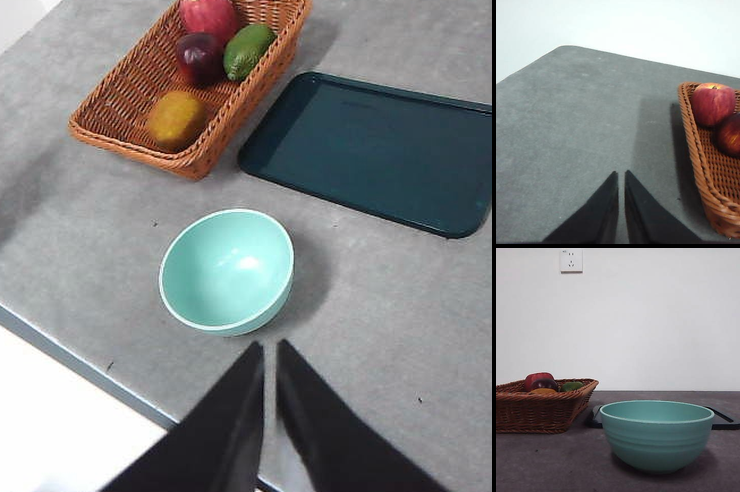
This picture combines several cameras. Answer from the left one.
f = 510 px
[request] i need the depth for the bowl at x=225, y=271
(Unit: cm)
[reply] Roughly 48.5 cm from the viewpoint.
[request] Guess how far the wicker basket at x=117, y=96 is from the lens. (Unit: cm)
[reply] The wicker basket at x=117, y=96 sits about 63.0 cm away.
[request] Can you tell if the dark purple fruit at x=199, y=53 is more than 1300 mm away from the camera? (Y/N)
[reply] N
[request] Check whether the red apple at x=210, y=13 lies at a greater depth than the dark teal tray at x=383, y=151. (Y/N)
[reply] Y
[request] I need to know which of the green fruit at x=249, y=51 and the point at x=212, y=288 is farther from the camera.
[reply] That's the green fruit at x=249, y=51.
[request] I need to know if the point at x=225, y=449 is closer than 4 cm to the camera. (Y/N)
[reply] N
